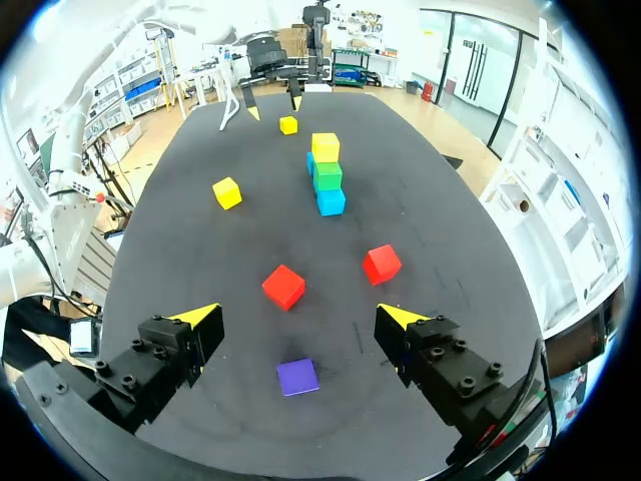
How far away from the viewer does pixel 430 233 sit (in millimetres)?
277

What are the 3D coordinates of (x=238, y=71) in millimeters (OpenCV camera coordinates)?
(-1231, -2942, 2875)

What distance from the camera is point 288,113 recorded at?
19.94 inches

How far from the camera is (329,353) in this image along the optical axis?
18.6cm

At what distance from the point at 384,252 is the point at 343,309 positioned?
3.02 inches

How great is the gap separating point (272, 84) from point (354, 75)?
5.082ft

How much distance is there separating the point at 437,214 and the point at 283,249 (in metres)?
0.250

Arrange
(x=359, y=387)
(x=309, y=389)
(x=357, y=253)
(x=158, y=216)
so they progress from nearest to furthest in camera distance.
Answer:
(x=309, y=389) < (x=359, y=387) < (x=357, y=253) < (x=158, y=216)

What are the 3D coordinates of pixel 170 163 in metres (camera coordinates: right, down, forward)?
(-0.298, -0.153, 0.378)

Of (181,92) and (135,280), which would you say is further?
(181,92)

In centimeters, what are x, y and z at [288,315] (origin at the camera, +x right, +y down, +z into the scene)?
(-1.8, 8.6, 20.9)

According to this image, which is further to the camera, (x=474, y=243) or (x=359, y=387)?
(x=474, y=243)

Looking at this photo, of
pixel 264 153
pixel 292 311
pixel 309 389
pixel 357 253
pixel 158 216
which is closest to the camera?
pixel 309 389

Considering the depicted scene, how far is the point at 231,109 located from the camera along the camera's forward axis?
1.795 ft

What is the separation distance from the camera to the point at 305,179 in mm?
337

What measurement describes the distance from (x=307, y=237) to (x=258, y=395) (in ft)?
0.636

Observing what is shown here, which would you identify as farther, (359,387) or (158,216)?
(158,216)

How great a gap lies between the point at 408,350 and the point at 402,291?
0.174 metres

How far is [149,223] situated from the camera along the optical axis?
0.278 meters

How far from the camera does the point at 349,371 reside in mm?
174

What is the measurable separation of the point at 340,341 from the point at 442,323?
0.146 m

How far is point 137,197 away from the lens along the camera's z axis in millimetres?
1430

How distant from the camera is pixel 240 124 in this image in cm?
47.1
